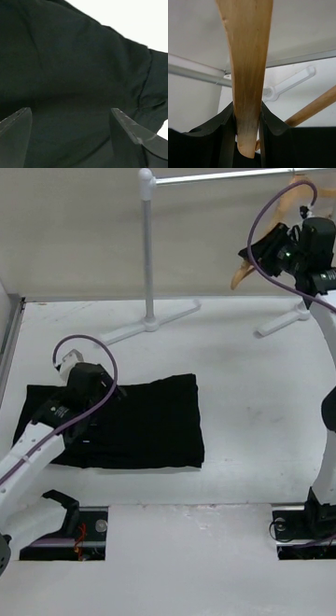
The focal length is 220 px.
which of the surface at (0, 149) and the black fabric at (42, 64) does the camera see from farther away
the black fabric at (42, 64)
I want to know how far the surface at (104, 160) is from the camera.
10.8 inches
Can you see whether the surface at (74, 36) or the surface at (10, 25) is farther from the camera?
the surface at (74, 36)
Which is the closer of the two, the surface at (136, 161) or the surface at (43, 37)?
the surface at (136, 161)
Where along the depth axis is the surface at (93, 95), counting from the camera?
10.0 inches
Could you work out the distance between the black fabric at (42, 64) and the surface at (0, 149)?
5.8 inches
